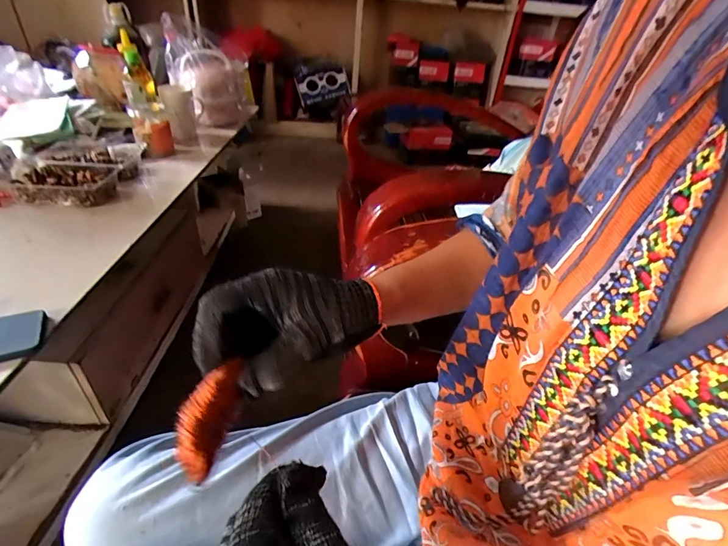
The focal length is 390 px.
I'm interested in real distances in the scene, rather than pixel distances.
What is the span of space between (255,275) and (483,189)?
44.8 cm

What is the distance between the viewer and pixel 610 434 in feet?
0.632

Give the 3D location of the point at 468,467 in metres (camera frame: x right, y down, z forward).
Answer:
(0.089, 0.166, 0.332)

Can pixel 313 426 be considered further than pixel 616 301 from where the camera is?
Yes

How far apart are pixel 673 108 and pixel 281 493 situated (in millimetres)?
270

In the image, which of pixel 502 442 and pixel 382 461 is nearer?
pixel 502 442

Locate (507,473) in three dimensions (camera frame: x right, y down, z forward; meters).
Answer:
(0.104, 0.146, 0.282)

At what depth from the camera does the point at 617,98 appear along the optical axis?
7.84 inches

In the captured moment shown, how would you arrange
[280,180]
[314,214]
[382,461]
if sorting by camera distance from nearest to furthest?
[382,461] → [314,214] → [280,180]

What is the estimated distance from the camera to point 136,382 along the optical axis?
0.843 m

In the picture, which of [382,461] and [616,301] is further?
[382,461]

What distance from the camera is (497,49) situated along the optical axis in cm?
230.8

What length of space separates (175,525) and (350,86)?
2.511 metres

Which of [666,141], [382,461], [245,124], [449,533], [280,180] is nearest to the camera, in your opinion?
[666,141]

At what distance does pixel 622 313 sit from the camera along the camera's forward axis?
0.188 m

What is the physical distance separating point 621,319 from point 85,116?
1124 millimetres

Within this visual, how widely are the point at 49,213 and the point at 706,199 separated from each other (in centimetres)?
88.9

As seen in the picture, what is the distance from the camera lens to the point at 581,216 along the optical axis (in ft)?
0.707

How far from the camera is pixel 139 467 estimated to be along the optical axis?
0.342 metres

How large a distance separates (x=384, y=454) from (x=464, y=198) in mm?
406

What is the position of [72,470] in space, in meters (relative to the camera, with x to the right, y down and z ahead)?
(-0.503, 0.341, 0.671)

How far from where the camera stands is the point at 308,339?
0.268 m

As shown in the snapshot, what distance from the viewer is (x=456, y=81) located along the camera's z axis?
232.0 cm
